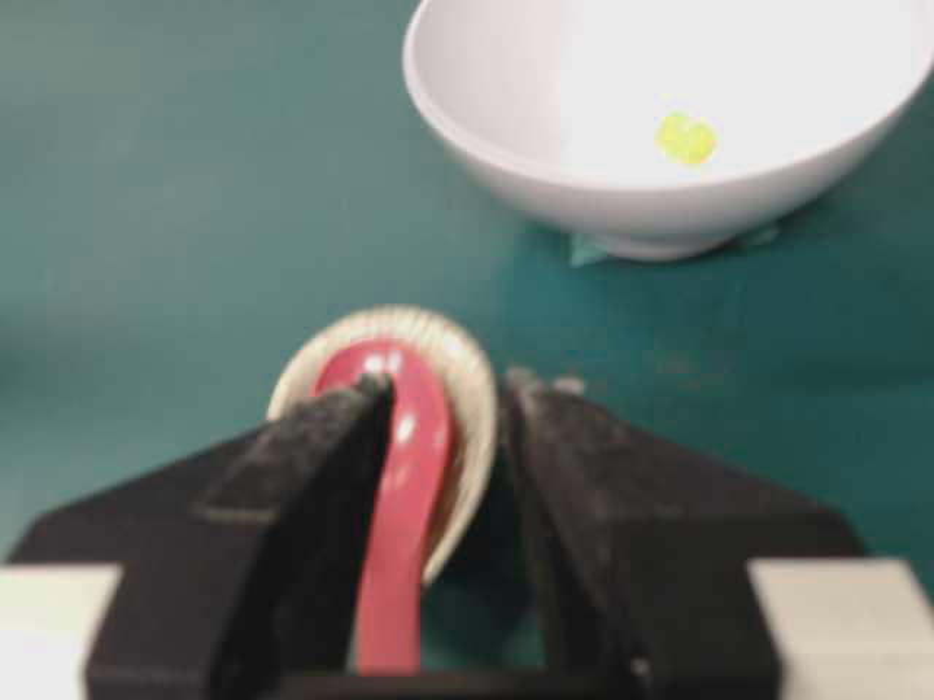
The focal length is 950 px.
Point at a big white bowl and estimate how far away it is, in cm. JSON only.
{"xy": [546, 95], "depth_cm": 32.9}
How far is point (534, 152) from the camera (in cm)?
31.6
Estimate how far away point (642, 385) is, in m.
0.278
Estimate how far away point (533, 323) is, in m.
0.300
